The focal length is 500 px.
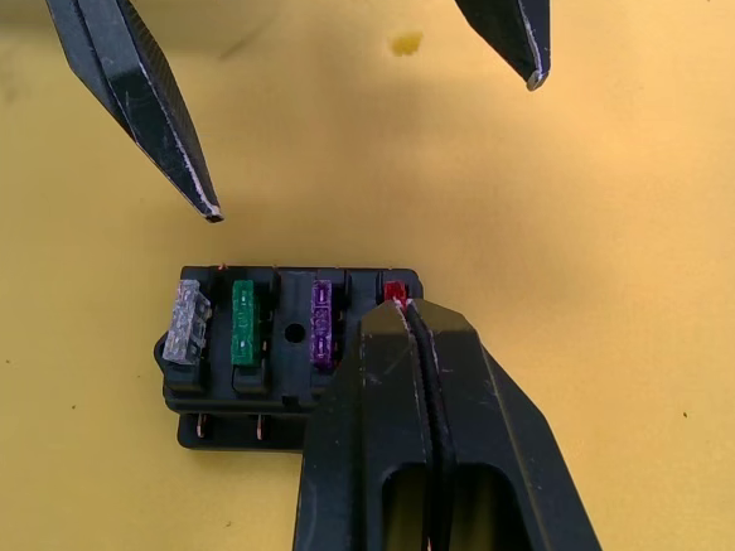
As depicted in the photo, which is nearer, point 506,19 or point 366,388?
point 366,388

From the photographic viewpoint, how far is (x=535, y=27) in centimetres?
10.8

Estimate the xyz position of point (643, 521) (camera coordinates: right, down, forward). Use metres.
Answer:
(0.072, 0.064, 0.126)

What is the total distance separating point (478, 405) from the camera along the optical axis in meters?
0.065

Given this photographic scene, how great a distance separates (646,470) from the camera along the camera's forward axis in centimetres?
13.0

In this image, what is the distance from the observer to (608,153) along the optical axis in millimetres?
168

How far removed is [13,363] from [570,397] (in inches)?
6.64

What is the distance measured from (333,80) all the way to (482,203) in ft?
0.248

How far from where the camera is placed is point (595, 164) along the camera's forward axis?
0.166 metres

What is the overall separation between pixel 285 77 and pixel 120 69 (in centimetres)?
9.7

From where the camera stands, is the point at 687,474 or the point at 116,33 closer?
the point at 116,33

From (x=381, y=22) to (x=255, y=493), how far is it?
0.581 ft

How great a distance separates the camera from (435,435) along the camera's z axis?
63 millimetres

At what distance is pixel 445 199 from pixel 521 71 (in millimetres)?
55

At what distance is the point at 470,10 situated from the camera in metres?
0.124

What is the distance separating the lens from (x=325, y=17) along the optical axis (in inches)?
7.83

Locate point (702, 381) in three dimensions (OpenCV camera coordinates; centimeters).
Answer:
(9.5, 3.0, 13.8)

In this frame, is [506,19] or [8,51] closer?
[506,19]

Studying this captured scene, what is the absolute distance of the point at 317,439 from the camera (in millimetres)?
63

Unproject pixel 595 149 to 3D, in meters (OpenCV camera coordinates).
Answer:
(0.078, -0.043, 0.168)

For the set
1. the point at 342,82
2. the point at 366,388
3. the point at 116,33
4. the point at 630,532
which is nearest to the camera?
the point at 366,388

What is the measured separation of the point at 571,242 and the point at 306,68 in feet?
0.385

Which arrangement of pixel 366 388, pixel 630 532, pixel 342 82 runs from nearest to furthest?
pixel 366 388 < pixel 630 532 < pixel 342 82
